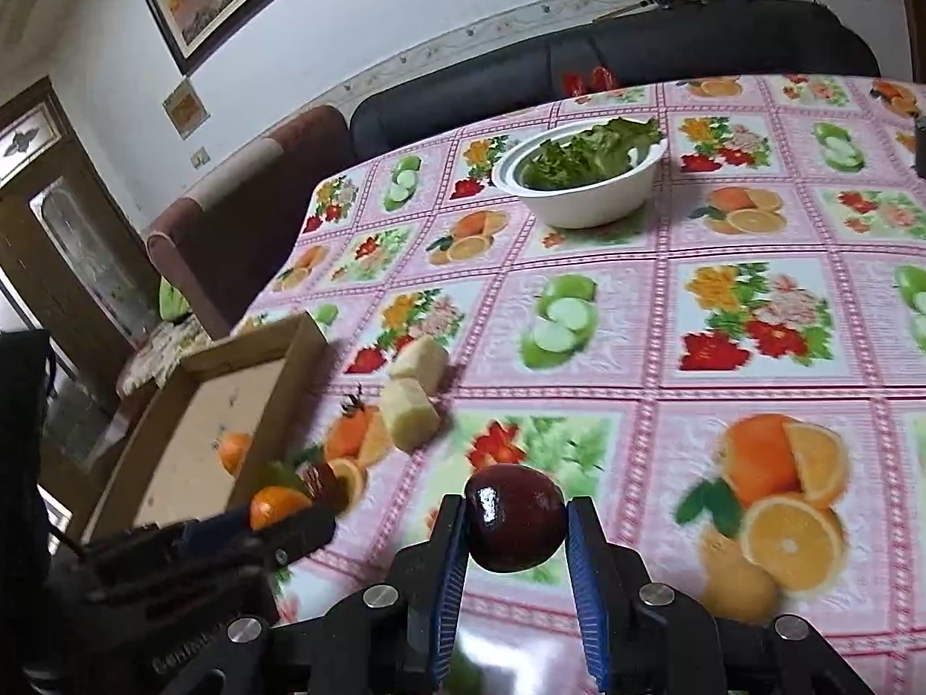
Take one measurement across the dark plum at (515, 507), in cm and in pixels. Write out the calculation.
Real size ≈ 3.0 cm
Endpoints: (512, 464), (520, 571)
Size in the image = sqrt((520 - 512)^2 + (571 - 464)^2) = 107 px
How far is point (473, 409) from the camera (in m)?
0.268
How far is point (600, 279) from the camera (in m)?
0.305
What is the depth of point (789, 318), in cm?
22.7
